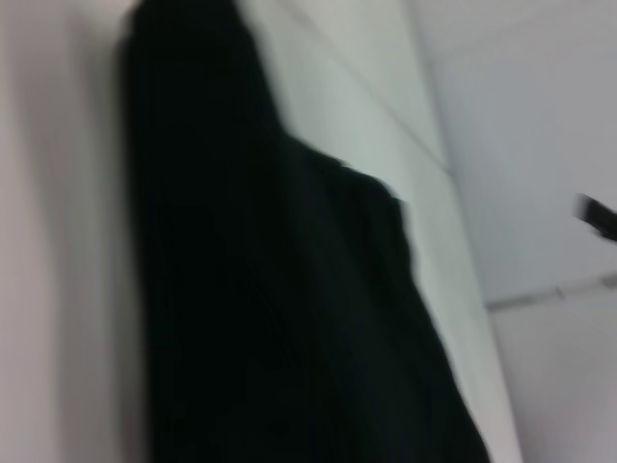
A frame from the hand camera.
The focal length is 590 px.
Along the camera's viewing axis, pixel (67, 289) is 7.2 inches out.
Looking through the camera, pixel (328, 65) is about 19.2 inches away.
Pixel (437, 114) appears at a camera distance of 35.5 inches.
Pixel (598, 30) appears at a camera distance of 32.0 inches.
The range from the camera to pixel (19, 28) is 7.8 inches.
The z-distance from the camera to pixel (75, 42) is 8.7 inches.
